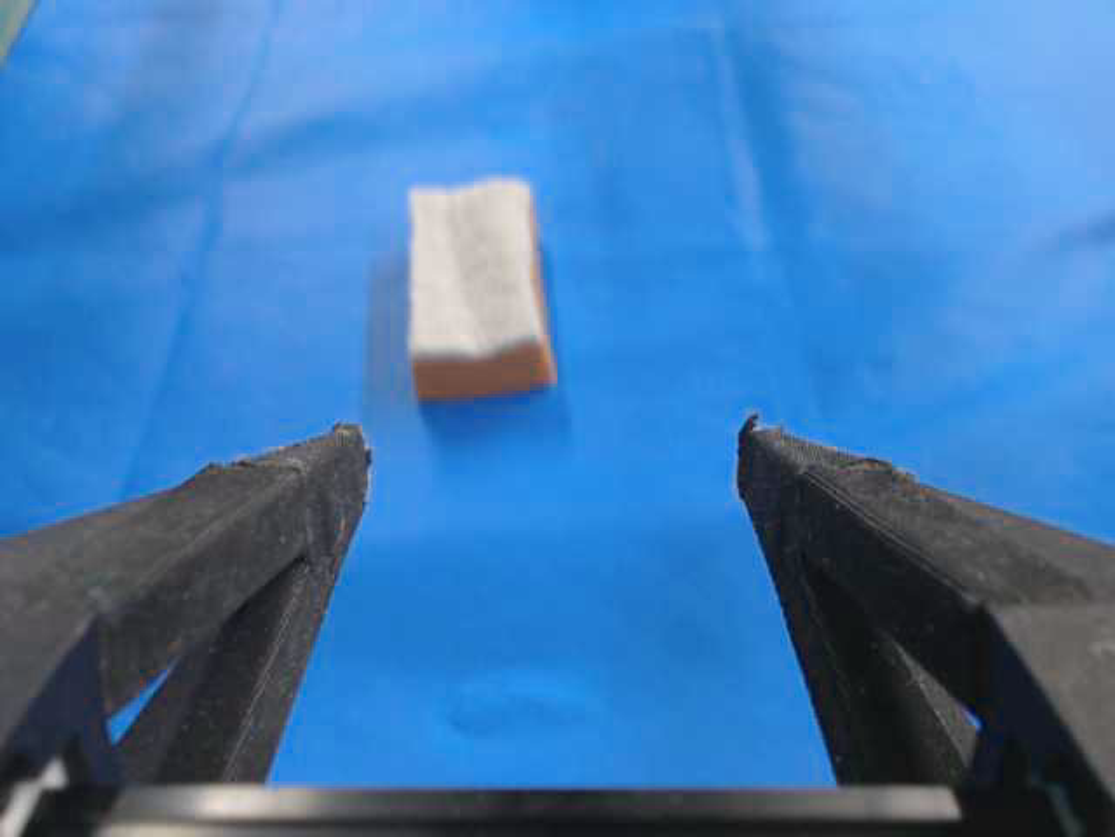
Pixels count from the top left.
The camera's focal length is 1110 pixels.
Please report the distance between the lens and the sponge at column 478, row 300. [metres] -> approximately 0.458 m
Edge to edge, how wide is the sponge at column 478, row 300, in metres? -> approximately 0.056 m
